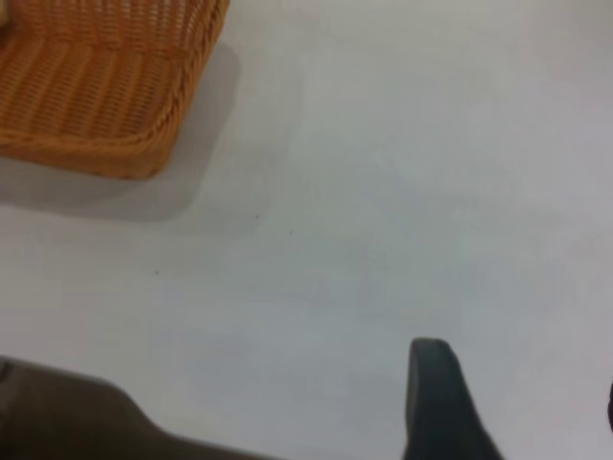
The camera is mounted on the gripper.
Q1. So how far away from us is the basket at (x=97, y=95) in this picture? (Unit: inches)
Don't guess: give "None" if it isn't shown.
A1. 20.2 in.

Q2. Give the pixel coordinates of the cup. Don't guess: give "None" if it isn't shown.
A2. None

